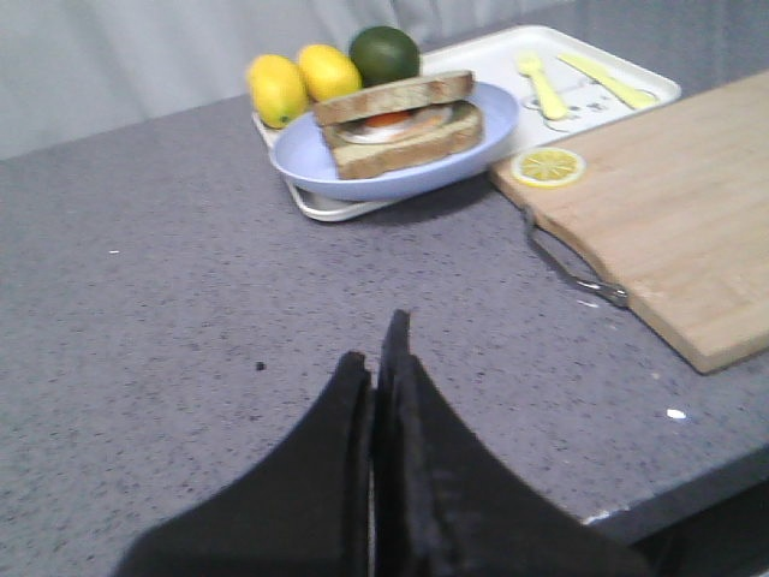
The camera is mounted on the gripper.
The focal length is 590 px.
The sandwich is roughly 6.9 cm across.
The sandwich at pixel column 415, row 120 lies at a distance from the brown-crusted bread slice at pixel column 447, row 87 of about 4.0 cm.
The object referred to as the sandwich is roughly 14.1 cm long.
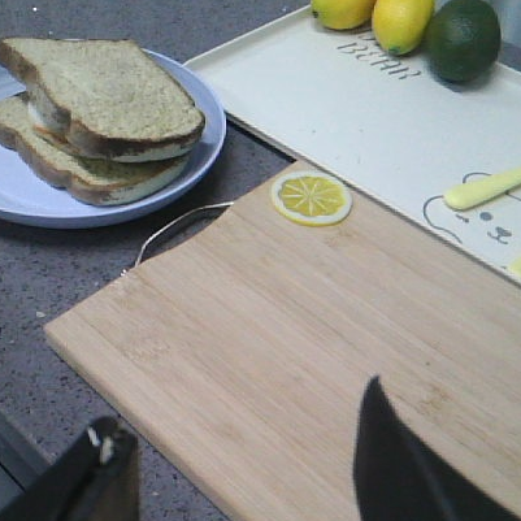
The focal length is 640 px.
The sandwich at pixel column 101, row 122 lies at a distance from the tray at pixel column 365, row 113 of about 25.4 cm.
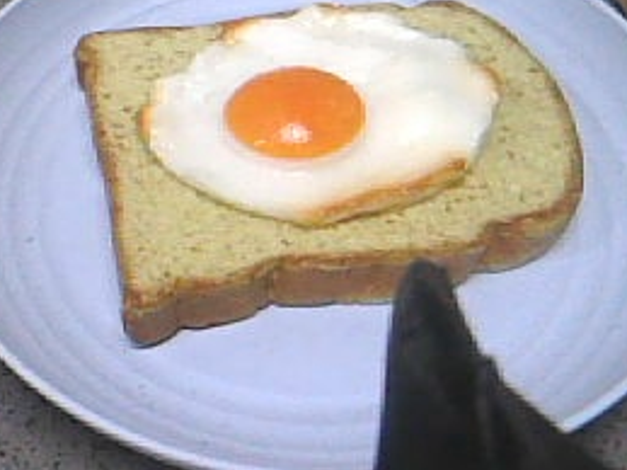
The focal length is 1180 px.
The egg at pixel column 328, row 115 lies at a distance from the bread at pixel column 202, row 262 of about 5.8 cm.
